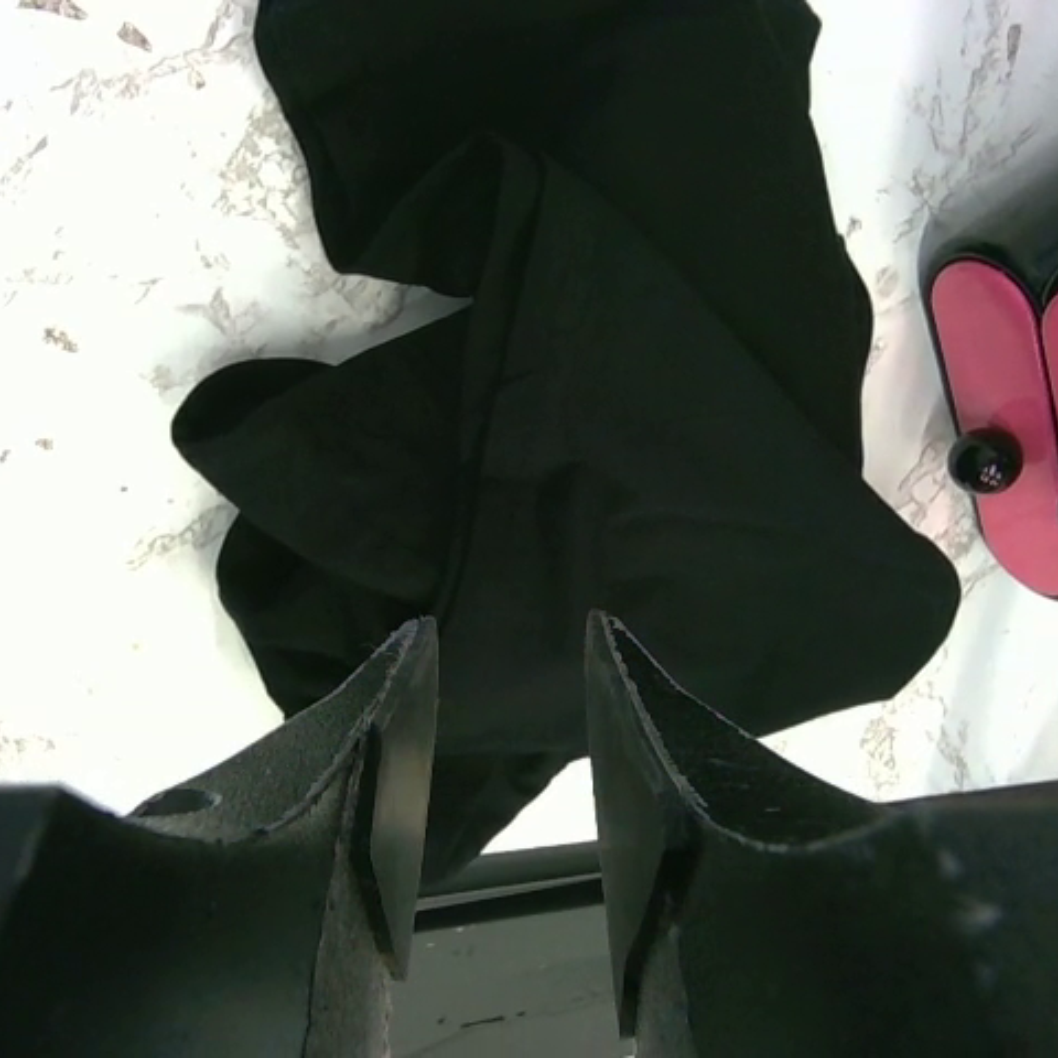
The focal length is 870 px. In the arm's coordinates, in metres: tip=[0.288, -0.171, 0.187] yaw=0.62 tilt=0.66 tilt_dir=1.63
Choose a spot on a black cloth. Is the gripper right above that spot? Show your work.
Black cloth: at (624, 435)
Spot straight below the gripper: (345, 460)
Gap right in the picture ≈ 0.085 m
Gap up in the picture ≈ 0.006 m
Picture right, in the arm's axes = (cos(yaw), sin(yaw)) = (cos(0.62), sin(0.62)) = (0.814, 0.581)
Picture up, in the arm's axes = (-sin(yaw), cos(yaw)) = (-0.581, 0.814)
Move = gap right × picture right + gap up × picture up = 0.085 × (0.814, 0.581) + 0.006 × (-0.581, 0.814) = (0.066, 0.054) m
Target = tip + move = (0.288, -0.171) + (0.066, 0.054) = (0.354, -0.117) m
Length of the move = √(0.066² + 0.054²) = 0.085 m
Lined up (within 0.02 m)? 0.085 ≥ 0.02, so no
